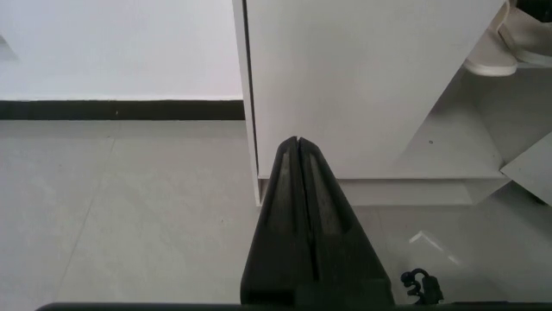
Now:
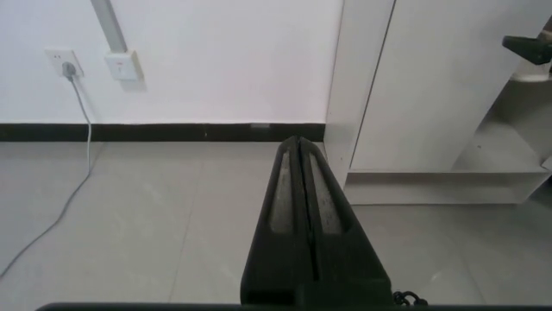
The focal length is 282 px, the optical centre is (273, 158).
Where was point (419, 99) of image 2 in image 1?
[321, 97]
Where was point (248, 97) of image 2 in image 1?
[151, 69]
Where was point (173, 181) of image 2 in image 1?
[71, 172]
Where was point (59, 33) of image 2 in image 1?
out of view
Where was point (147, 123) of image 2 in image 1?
[38, 99]
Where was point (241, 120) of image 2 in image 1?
[152, 96]
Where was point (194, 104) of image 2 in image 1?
[87, 78]
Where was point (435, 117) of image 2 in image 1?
[350, 117]
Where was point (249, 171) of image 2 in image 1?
[162, 159]
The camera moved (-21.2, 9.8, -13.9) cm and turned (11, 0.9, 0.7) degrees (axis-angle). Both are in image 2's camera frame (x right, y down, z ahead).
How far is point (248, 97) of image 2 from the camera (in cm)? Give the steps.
Match in image 1: (151, 69)
Lens distortion: small
With the camera's turn undone = (151, 69) rotated by (-11, -0.9, -0.7) degrees = (150, 127)
Shift in x = 150 - 248 = -98 px
Pixels from centre = 150 - 273 = -123 px
Depth = (focal length * move right - pixels from centre * move ahead) / shift = (282 * (-21.2) - (-123) * (-13.9)) / (-98) = (-5978.4 - 1709.7) / (-98) = -7688.1 / (-98) = 78.5 cm
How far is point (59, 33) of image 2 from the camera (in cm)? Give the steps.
Match in image 1: out of view, so can't triangulate
Depth by eye ~ 65.6 cm
